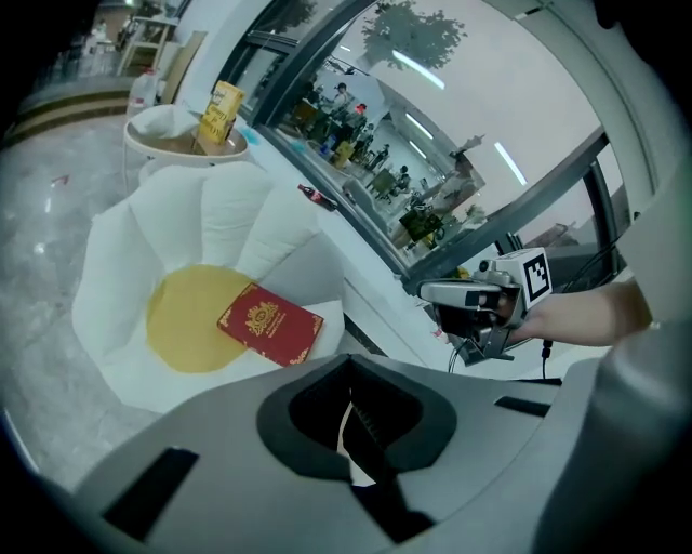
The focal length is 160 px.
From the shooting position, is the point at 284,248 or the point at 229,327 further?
the point at 284,248

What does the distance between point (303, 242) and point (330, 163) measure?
1242mm

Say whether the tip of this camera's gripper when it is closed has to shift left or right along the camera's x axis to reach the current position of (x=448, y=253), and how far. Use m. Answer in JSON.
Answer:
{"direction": "right", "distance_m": 0.568}

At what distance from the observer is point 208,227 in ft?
1.471

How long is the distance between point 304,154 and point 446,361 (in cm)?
188.0

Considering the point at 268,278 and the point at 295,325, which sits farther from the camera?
the point at 268,278

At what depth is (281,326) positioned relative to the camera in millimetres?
435

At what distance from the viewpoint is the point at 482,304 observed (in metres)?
0.175

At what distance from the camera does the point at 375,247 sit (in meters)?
1.013

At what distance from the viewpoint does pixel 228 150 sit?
50.2 centimetres

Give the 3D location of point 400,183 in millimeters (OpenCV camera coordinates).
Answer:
(1475, -2536, 4019)

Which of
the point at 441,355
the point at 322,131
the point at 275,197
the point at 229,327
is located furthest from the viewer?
the point at 322,131

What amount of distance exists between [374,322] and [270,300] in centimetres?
60.7

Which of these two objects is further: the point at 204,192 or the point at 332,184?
the point at 332,184

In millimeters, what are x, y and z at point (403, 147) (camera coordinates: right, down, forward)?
(1670, -3756, 3928)

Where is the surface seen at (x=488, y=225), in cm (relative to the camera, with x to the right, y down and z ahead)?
(77.9, -27.8, 71.6)

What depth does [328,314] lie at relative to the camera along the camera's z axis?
0.565 m

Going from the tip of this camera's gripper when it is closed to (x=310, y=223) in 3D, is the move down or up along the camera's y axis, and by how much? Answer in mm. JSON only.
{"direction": "up", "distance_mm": 250}

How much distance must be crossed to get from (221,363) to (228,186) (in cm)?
54.7

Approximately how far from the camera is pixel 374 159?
4175 millimetres

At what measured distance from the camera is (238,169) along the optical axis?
442 mm

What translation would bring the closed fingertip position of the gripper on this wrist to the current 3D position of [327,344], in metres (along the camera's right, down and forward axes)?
(-0.072, 0.172, 0.401)

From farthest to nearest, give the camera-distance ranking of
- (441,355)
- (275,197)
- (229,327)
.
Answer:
1. (441,355)
2. (275,197)
3. (229,327)

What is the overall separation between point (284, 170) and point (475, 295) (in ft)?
3.459

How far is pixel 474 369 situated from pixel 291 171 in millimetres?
1952

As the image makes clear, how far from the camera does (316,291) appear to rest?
1.919 ft

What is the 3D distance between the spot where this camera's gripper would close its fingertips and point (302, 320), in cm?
38.7
